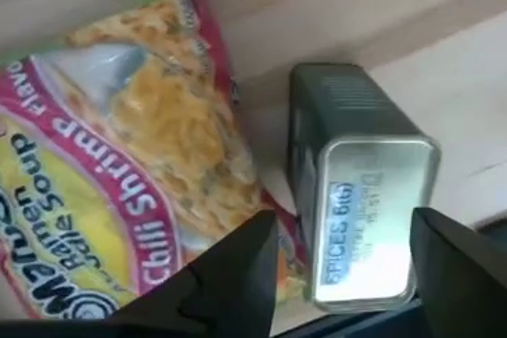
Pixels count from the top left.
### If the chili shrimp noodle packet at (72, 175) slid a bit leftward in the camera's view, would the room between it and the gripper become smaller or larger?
larger

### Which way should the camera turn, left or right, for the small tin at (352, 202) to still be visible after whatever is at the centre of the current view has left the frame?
right

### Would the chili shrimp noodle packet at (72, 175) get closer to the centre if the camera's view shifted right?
no

